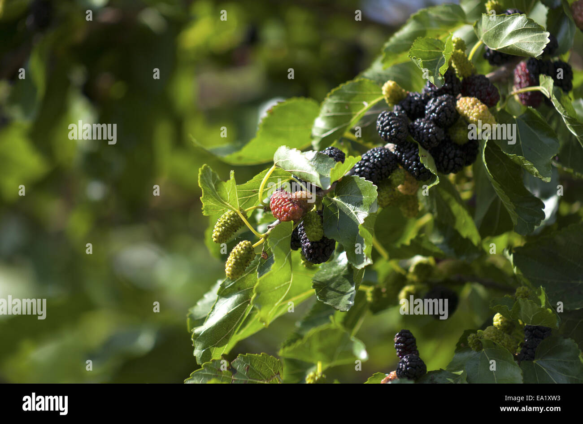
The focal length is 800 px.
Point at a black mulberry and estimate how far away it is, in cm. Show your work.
Pixel: (376, 164)
Edge pixels: (354, 174), (396, 157)
Apparent size = √((396 − 354)² + (174 − 157)²) = 45 px
Physical size ≈ 2.0 cm
Depth = focal length × physical size ÷ apparent size = 800 × 2.0 ÷ 45 = 35.6 cm
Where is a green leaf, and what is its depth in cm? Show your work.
Pixel: (225, 315)
Edge pixels: (198, 362), (258, 257)
Apparent size = √((258 − 198)² + (362 − 257)²) = 121 px
Physical size ≈ 5.4 cm
Depth = focal length × physical size ÷ apparent size = 800 × 5.4 ÷ 121 = 35.7 cm
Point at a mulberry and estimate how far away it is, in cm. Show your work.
Pixel: (526, 82)
Edge pixels: (519, 63), (534, 107)
Apparent size = √((534 − 519)² + (107 − 63)²) = 46 px
Physical size ≈ 2.3 cm
Depth = focal length × physical size ÷ apparent size = 800 × 2.3 ÷ 46 = 40.0 cm
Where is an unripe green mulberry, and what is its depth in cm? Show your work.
Pixel: (239, 260)
Edge pixels: (228, 277), (250, 241)
Apparent size = √((250 − 228)² + (277 − 241)²) = 42 px
Physical size ≈ 1.8 cm
Depth = focal length × physical size ÷ apparent size = 800 × 1.8 ÷ 42 = 34.3 cm
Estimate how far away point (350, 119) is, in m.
0.40
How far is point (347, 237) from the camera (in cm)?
33.0
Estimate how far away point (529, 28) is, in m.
0.35
